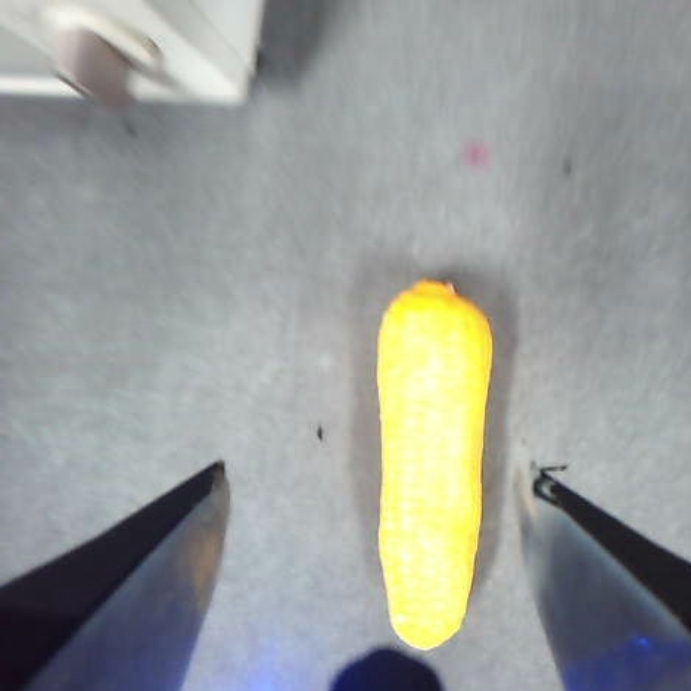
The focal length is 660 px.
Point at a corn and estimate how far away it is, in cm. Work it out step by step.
Position in the image: (433, 458)
Edges: (419, 648), (438, 282)
Size in the image = √((438 - 419)² + (648 - 282)²) = 366 px
Real size ≈ 13.7 cm
Depth = focal length × real size / size in the image = 660 × 13.7 / 366 = 24.7 cm
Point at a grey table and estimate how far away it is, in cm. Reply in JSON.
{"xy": [114, 323], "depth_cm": 30.6}
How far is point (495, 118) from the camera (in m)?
0.27
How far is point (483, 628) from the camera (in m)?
0.27
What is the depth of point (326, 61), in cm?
28.9
